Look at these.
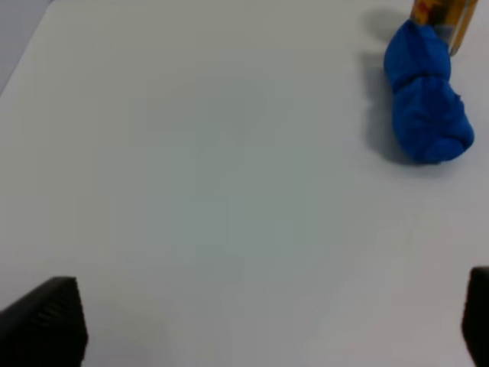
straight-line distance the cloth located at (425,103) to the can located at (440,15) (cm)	13
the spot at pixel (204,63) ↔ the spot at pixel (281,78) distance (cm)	9
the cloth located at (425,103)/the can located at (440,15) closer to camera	cloth
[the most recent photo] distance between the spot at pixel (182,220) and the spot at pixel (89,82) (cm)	22
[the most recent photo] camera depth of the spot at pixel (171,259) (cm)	39
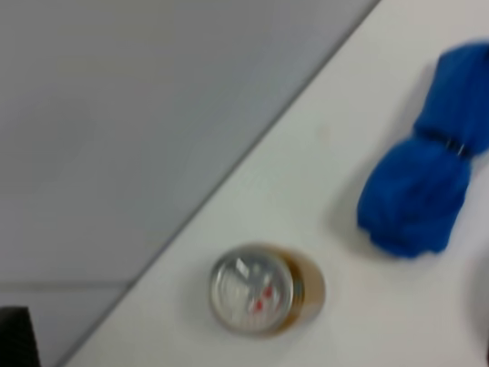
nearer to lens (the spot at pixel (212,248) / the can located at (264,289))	can located at (264,289)
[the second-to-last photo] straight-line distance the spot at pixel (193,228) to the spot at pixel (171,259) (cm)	3
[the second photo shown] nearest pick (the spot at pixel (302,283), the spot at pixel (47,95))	spot at pixel (47,95)
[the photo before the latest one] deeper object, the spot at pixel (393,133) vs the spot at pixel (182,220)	spot at pixel (393,133)
